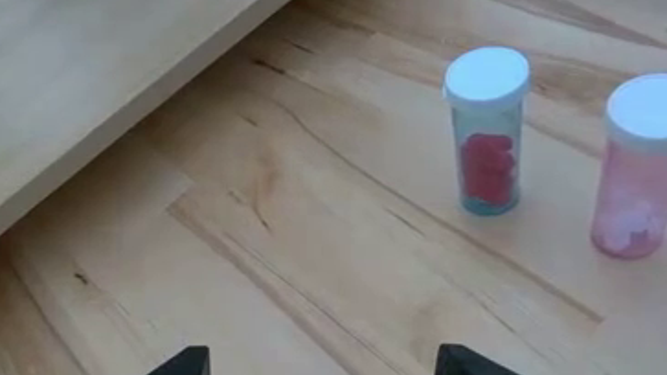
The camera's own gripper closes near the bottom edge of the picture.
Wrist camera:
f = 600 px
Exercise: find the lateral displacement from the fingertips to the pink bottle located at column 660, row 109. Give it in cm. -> right: 10.1 centimeters
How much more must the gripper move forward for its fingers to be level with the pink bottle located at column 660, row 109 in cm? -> 7.9 centimeters
